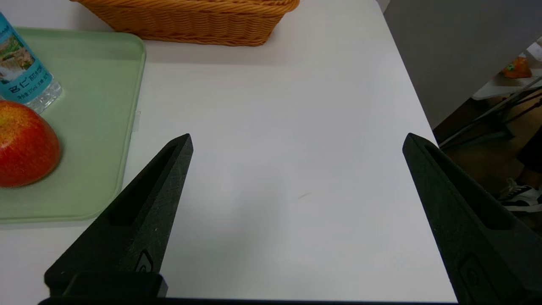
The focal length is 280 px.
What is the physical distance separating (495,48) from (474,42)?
1.85 inches

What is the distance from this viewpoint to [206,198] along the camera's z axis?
0.988 feet

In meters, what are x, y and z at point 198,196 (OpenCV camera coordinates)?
(-0.082, 0.046, 0.302)

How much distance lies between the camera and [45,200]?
27.7 cm

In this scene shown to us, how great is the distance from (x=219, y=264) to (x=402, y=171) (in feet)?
0.815

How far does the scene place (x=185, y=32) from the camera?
39.0 cm

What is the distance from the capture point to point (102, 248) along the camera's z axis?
6.5 centimetres

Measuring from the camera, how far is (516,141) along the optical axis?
1533 millimetres

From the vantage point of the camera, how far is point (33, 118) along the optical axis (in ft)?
0.831

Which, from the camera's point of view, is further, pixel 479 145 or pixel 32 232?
pixel 479 145

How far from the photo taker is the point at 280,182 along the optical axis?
12.67 inches

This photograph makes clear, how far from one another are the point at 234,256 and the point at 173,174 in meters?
0.203

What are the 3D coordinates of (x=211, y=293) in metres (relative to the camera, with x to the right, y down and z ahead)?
(-0.058, 0.131, 0.258)

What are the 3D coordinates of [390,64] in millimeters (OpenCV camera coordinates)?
(192, -147, 447)

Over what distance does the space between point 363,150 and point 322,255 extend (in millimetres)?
147

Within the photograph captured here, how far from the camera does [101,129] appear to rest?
323 mm

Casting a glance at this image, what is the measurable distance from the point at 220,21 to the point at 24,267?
0.344 m

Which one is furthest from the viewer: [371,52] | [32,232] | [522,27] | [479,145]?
[479,145]

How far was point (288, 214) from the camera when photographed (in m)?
0.304

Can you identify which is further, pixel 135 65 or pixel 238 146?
pixel 135 65

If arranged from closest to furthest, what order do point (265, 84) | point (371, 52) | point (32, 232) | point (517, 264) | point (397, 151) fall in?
point (517, 264), point (32, 232), point (397, 151), point (265, 84), point (371, 52)

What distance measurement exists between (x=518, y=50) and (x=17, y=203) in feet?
3.160

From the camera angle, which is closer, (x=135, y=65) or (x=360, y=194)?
(x=360, y=194)
